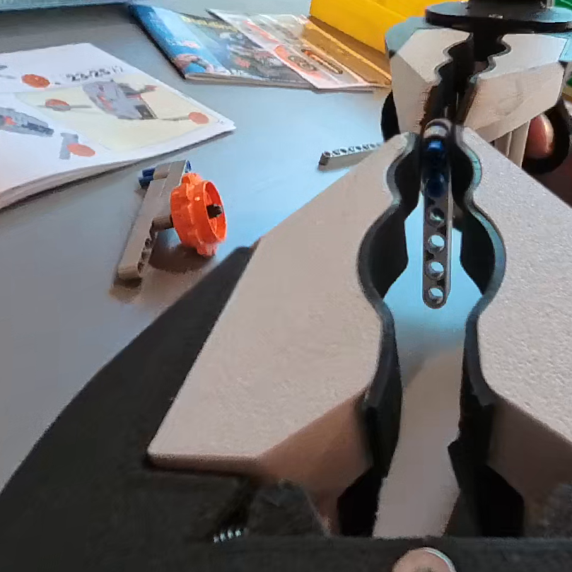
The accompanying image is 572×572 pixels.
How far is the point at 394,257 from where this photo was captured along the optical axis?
10.6 centimetres

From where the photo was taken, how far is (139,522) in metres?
0.070

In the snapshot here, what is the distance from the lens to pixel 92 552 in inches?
2.70

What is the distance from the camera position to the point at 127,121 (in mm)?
368

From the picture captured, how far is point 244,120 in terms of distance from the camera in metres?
0.412

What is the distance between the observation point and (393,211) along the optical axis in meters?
0.102

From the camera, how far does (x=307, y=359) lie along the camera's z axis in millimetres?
81

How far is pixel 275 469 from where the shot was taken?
71 millimetres

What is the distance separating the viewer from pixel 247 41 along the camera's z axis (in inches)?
20.65
